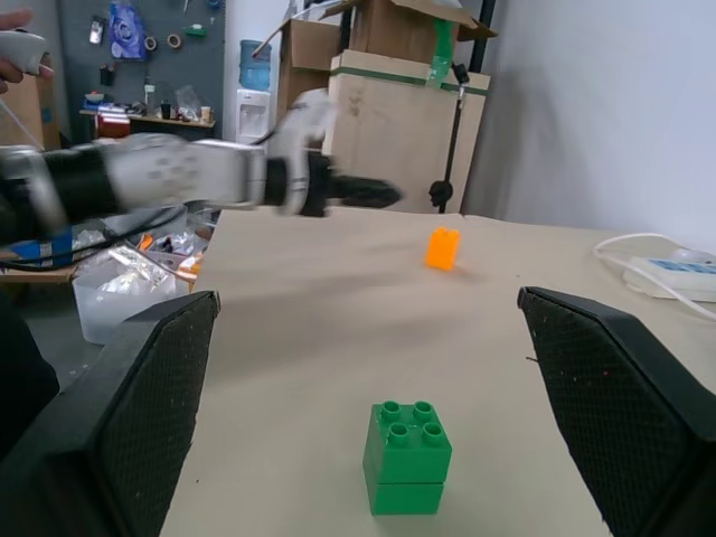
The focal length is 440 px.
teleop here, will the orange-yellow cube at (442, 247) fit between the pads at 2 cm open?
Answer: nope
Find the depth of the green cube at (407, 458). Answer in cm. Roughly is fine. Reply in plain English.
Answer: 20 cm.
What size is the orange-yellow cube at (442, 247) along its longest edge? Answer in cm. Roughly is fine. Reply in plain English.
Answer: Maybe 5 cm.
